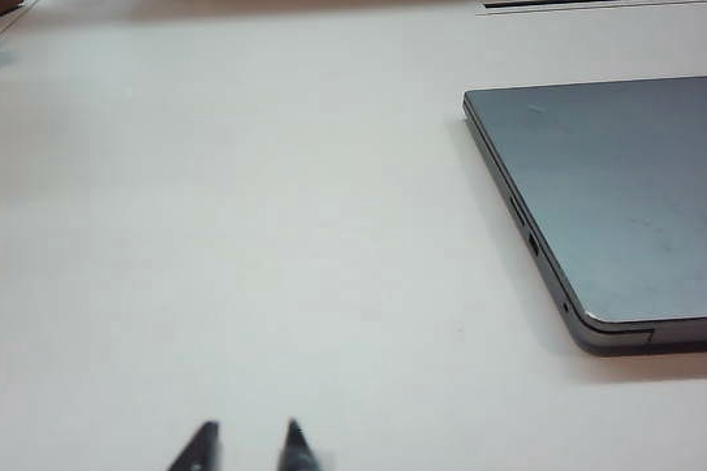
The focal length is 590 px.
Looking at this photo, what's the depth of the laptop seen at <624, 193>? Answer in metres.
0.317

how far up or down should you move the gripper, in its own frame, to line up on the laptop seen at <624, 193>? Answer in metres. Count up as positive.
-0.067

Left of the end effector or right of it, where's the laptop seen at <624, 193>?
right

